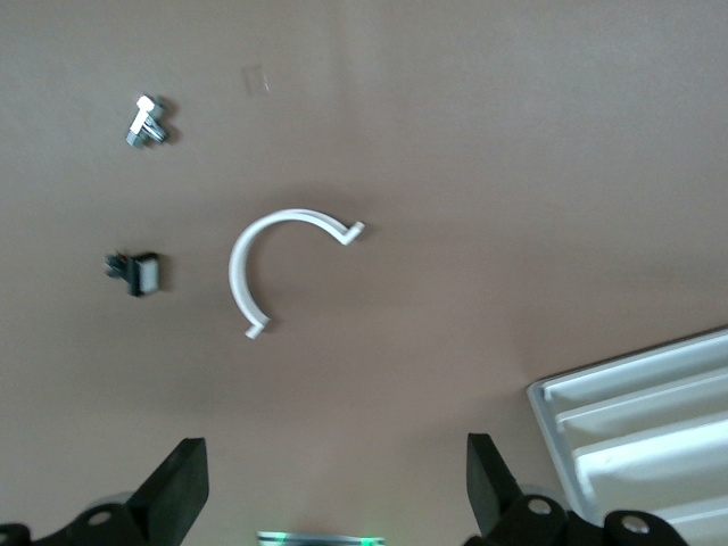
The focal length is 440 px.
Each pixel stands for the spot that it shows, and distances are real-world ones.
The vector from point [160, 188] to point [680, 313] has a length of 62cm.
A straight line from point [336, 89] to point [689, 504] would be 48cm long.
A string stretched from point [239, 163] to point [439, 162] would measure 22cm.
